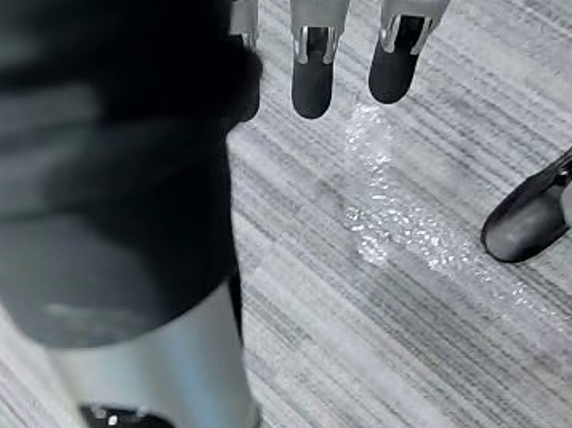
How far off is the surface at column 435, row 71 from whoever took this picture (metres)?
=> The depth is 0.587 m.
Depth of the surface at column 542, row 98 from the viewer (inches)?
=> The depth is 21.8 in.
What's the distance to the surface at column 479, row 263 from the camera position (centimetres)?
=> Around 58.5 cm.
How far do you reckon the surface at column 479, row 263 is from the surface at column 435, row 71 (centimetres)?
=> About 23.8 cm, straight-line.
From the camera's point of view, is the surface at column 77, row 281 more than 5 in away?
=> no
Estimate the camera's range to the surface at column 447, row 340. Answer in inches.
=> 23.7 in or so.
